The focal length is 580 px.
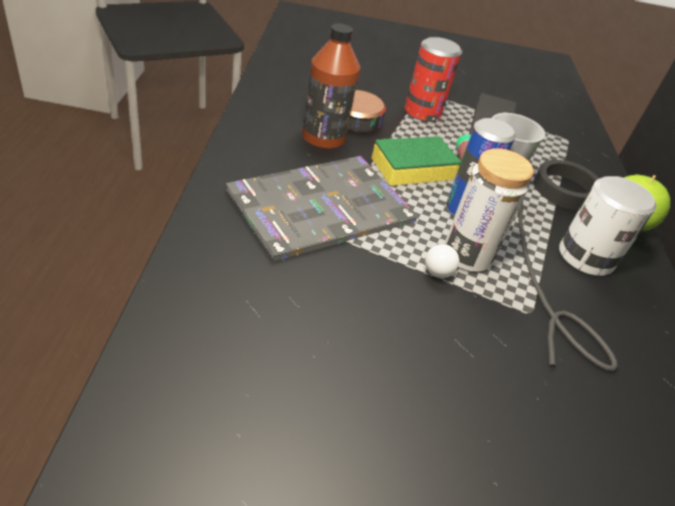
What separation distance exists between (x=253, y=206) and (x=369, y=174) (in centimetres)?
18.7

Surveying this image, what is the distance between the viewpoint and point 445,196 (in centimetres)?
83.8

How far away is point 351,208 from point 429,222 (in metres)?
0.11

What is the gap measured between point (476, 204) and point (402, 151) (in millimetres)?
216

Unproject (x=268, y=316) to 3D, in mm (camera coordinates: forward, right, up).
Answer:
(620, -74, -69)

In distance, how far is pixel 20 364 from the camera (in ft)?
4.85

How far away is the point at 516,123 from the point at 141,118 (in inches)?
77.05

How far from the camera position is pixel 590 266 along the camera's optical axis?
74.8 centimetres

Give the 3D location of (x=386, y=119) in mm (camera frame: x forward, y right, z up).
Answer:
(975, 82, 224)

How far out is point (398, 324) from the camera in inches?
25.27

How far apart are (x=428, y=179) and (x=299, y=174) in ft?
0.63

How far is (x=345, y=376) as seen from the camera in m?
0.58

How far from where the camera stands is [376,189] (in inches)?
31.64

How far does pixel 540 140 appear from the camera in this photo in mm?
778

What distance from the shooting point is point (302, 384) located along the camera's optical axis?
0.56 m

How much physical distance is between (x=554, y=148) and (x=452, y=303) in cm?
45.9

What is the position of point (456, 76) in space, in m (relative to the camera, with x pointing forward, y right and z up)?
(1.145, 0.234, 0.348)

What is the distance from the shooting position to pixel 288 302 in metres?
0.64
